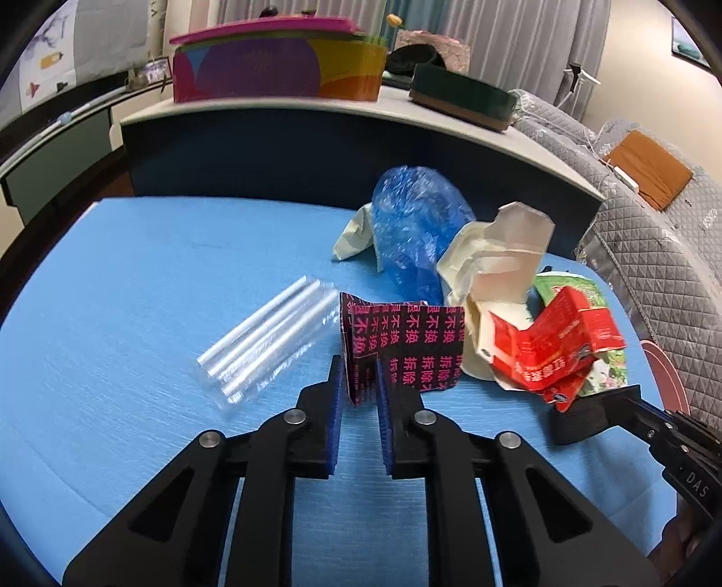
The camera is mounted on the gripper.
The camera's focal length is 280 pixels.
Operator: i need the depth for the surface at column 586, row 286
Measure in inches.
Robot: Around 8 inches
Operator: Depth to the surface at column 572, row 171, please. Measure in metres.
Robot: Around 0.27 metres
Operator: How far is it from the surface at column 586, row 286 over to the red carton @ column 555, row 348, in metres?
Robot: Around 0.11 metres
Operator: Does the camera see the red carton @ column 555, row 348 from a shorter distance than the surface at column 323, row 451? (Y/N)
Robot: N
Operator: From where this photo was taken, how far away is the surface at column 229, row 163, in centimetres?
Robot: Around 23 centimetres
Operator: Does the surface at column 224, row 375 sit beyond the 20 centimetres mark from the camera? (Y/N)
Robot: N
